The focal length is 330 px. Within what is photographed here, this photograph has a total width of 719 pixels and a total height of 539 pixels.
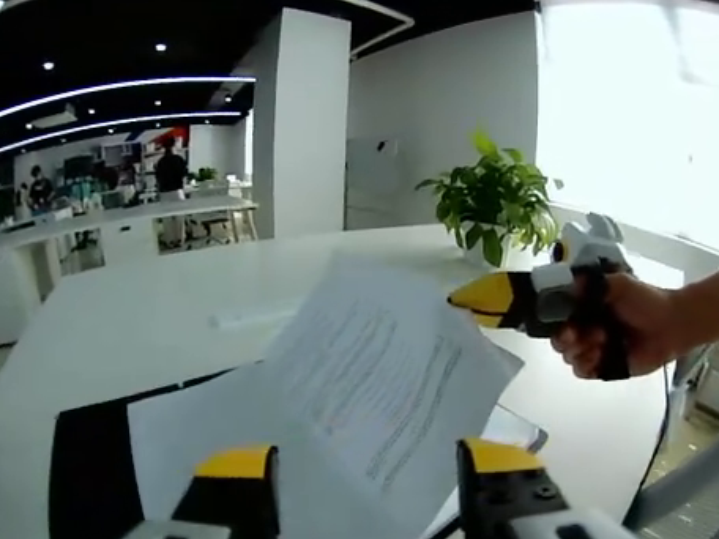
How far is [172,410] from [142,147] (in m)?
5.35

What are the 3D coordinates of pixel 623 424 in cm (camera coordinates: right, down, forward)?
(32.5, 18.4, 27.7)

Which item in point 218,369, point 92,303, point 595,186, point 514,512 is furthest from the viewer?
point 595,186

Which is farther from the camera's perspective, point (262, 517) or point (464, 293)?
point (464, 293)

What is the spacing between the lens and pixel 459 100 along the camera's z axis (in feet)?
8.81

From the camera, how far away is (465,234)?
85.5 cm

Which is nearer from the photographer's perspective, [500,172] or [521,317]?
[521,317]

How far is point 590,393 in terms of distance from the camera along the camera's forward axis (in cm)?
34.7

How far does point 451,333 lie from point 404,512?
14.9 centimetres

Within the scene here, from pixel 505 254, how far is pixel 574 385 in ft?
1.81

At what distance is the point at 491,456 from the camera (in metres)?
0.09

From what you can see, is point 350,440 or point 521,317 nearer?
point 521,317

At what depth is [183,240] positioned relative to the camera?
4.01 m

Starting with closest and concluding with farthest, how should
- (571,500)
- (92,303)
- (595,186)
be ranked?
(571,500)
(92,303)
(595,186)

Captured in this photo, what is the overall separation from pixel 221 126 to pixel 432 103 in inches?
204.42

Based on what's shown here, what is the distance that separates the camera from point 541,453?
264mm

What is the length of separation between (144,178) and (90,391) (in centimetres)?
471.5

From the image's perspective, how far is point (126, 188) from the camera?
3442 millimetres

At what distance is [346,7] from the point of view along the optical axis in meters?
2.55

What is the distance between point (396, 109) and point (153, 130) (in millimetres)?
5312

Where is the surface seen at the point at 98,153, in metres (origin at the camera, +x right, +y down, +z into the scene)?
(-4.361, -2.031, 4.039)

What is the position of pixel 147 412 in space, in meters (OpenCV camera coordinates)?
(-0.246, 0.159, 0.299)

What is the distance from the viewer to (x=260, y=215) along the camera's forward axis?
10.059ft
